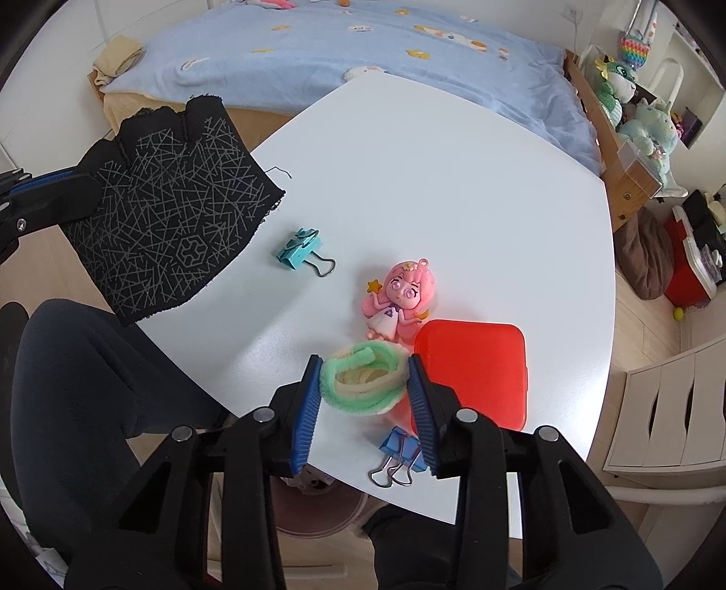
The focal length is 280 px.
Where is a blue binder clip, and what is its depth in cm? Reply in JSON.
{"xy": [399, 454], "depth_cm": 12.3}
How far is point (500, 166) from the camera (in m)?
0.21
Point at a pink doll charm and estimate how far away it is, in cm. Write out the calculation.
Location: (404, 295)
Edge pixels: (366, 290), (432, 308)
Apparent size = sqrt((432 - 366)^2 + (308 - 290)^2) = 68 px
Actual size ≈ 3.8 cm
Distance from the camera = focal length * actual size / apparent size = 280 * 3.8 / 68 = 15.6 cm
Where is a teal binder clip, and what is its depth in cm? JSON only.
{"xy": [300, 250], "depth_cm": 16.0}
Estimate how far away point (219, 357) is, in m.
0.14
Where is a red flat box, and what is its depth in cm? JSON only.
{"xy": [472, 372], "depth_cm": 12.4}
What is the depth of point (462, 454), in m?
0.07
